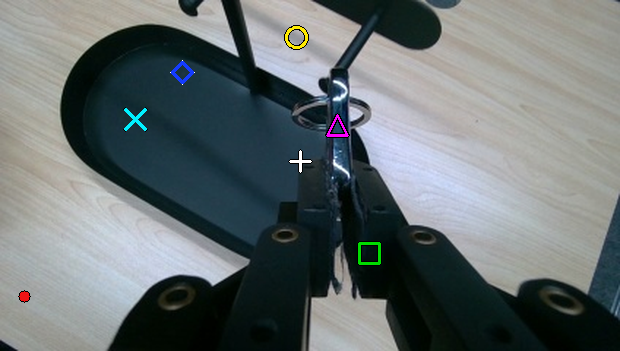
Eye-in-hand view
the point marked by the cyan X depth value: 31.3 centimeters
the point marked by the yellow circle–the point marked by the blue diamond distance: 12.4 centimeters
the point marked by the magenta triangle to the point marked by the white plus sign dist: 22.4 centimeters
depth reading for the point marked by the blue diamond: 32.3 centimeters
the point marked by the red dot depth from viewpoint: 27.8 centimeters
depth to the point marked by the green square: 7.6 centimeters
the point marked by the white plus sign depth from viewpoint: 30.9 centimeters
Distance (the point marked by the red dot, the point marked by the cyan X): 18.3 centimeters
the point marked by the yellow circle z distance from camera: 33.9 centimeters
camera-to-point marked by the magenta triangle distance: 8.6 centimeters
